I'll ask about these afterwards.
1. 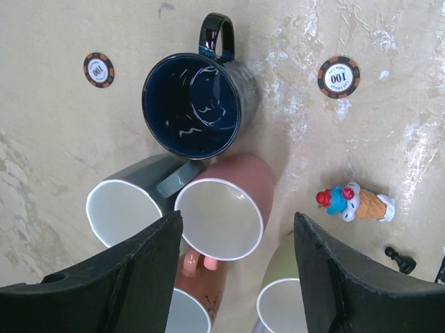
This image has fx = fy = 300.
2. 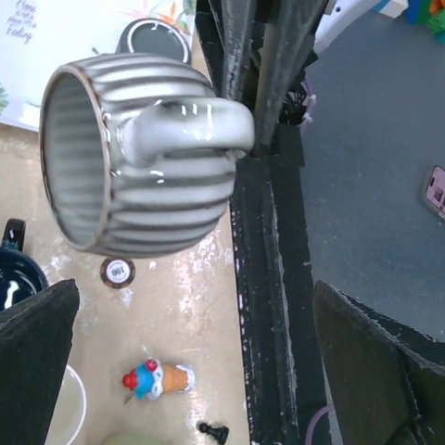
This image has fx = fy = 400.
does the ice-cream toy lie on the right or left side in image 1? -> Right
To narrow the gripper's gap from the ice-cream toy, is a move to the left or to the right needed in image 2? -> Left
